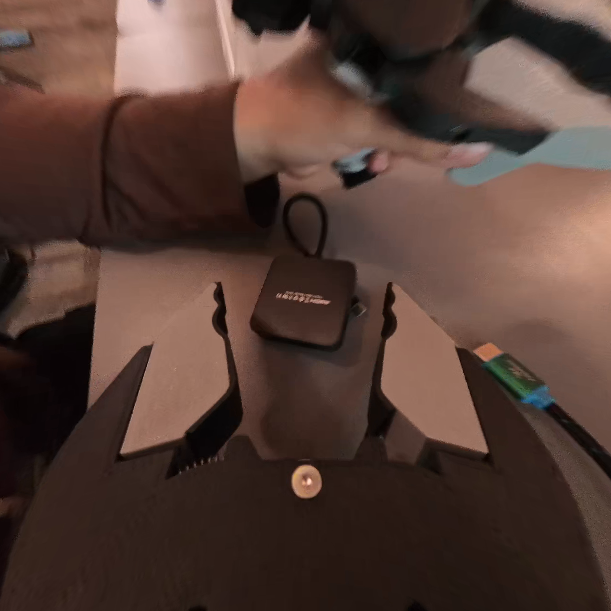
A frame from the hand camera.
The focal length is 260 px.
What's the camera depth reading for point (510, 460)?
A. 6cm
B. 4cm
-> A. 6cm
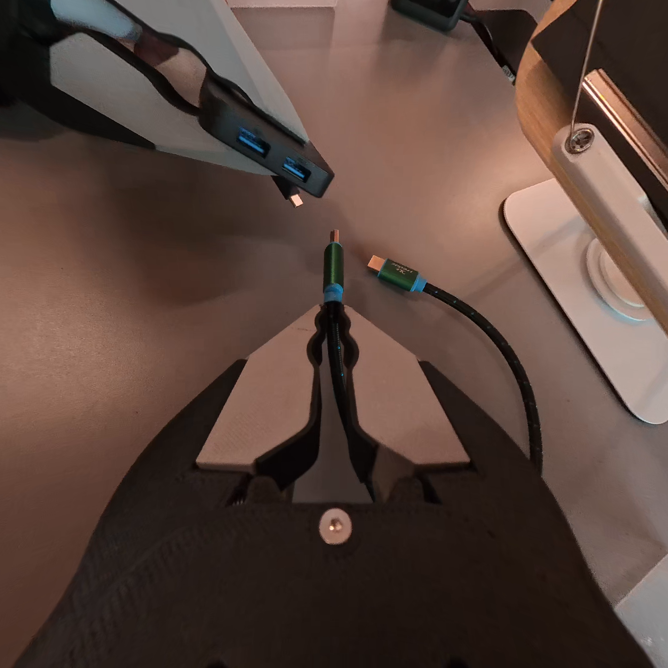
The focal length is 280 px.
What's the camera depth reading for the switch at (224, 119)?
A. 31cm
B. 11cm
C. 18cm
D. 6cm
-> B. 11cm
